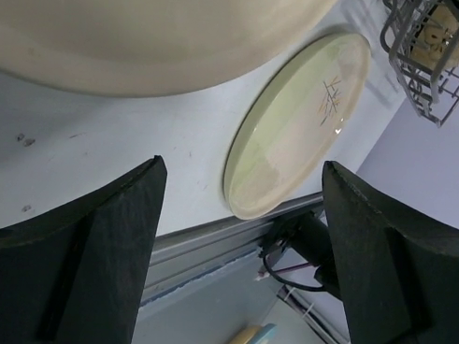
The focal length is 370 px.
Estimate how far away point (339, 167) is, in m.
0.133
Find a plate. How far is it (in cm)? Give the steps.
Position in the image: (294, 121)
Edges: (233, 212), (353, 34)
Size in the image = sqrt((353 - 233)**2 + (212 - 34)**2) = 215 px
Physical size ~ 19.6 cm
Distance = focal length * physical size / size in the image = 370 * 19.6 / 215 = 33.7 cm
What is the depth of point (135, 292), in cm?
11.6
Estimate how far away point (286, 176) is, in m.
0.411
